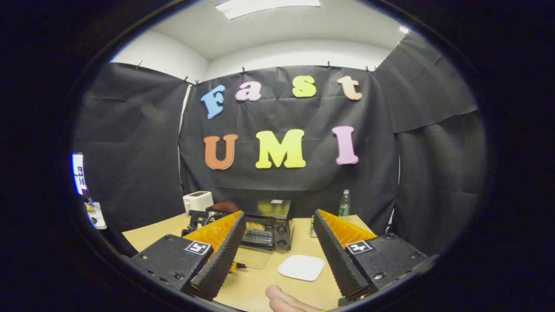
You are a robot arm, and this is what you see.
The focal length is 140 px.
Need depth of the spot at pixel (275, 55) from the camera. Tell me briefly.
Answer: Depth: 119 cm.
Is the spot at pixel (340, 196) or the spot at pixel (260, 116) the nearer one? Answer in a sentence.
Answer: It looks like the spot at pixel (340, 196) is nearer.
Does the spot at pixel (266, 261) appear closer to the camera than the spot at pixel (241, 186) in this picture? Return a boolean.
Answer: true
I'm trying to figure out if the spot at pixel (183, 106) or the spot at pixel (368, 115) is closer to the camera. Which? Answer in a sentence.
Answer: That would be the spot at pixel (368, 115).
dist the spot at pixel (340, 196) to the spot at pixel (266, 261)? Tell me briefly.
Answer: approx 70 cm
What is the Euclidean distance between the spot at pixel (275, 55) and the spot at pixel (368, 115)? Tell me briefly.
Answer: ~126 cm
